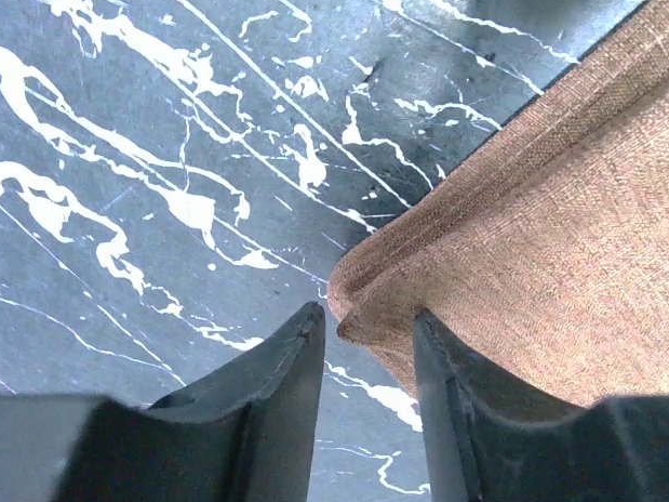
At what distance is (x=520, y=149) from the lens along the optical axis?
0.135 meters

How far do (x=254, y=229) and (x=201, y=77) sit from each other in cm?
5.3

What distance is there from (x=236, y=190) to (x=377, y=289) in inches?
2.41

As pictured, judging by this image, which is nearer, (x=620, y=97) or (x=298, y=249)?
(x=620, y=97)

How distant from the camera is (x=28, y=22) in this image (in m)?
0.162

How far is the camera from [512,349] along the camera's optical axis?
0.522ft

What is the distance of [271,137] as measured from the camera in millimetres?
157

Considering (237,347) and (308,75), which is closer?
(308,75)

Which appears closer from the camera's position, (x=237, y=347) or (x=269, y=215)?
(x=269, y=215)

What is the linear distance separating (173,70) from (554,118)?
0.120 meters

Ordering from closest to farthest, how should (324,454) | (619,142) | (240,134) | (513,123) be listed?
1. (619,142)
2. (513,123)
3. (240,134)
4. (324,454)

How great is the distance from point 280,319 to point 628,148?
131mm

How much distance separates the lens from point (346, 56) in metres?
0.141

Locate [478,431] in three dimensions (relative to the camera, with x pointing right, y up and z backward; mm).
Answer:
(19, -23, -59)

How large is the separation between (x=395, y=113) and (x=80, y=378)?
18.7cm

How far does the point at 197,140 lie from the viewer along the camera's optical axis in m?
0.164

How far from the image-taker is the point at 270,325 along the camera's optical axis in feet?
0.613

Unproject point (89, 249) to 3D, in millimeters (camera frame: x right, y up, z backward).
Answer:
(-97, 1, -193)

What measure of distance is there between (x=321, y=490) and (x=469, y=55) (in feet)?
0.638

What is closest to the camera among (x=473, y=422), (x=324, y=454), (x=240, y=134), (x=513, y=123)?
(x=473, y=422)

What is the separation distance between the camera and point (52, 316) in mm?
212

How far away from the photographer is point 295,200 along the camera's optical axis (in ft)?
0.537

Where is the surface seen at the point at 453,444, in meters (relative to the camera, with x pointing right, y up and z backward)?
(0.020, -0.032, -0.075)
